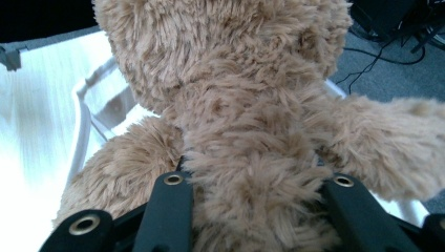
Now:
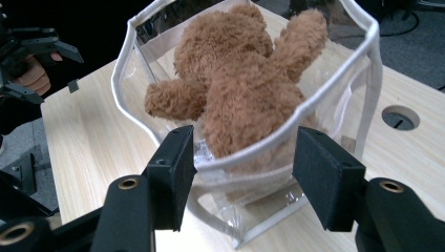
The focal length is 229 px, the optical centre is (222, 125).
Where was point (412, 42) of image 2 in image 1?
[410, 77]
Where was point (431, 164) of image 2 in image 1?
out of view
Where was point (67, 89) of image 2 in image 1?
[4, 64]
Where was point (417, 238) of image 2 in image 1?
on the gripper
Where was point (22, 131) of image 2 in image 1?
out of view
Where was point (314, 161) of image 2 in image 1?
on the gripper
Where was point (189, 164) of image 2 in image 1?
on the gripper
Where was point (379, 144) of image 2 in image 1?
out of view
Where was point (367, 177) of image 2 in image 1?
out of view
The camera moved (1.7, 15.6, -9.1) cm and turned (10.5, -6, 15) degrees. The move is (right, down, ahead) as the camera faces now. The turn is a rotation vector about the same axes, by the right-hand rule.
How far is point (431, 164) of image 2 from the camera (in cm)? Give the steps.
In image 1: out of view, so can't triangulate
Estimated depth: about 30.0 cm
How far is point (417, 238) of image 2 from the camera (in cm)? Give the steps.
In image 1: it moves with the camera, so can't triangulate
Estimated depth: about 4.9 cm
